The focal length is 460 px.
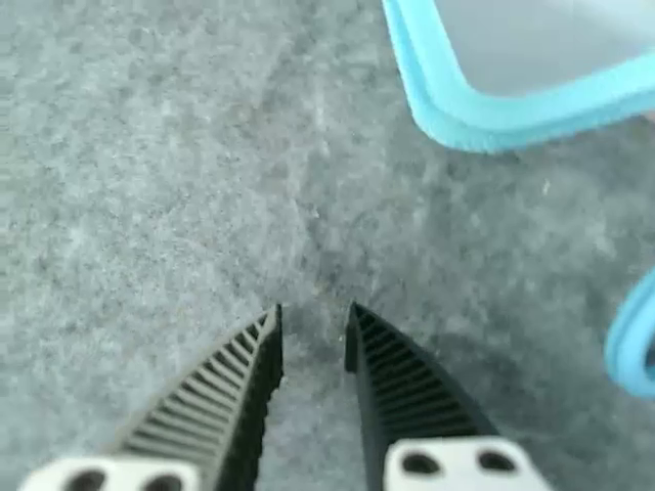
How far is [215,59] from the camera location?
193 millimetres

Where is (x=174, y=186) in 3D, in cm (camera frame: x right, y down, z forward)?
(-6.0, -2.4, 18.1)

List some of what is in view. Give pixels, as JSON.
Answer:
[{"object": "blue loop strap", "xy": [635, 349]}]

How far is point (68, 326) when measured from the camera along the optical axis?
0.179 m

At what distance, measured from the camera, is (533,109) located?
12.4 cm

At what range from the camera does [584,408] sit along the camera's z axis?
13.0 cm

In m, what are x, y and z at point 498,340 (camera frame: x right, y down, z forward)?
(0.052, 0.028, 0.139)

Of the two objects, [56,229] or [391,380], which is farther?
[56,229]

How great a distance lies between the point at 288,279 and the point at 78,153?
115 millimetres

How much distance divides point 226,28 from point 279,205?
0.087 m

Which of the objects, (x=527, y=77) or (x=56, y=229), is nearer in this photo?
(x=527, y=77)

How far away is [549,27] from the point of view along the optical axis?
160mm

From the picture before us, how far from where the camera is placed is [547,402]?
0.433 feet

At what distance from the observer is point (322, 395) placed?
5.76 inches

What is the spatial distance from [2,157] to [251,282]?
0.141 m

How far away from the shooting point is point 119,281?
0.584 feet

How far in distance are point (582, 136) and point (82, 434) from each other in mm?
198

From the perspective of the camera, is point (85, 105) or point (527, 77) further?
point (85, 105)
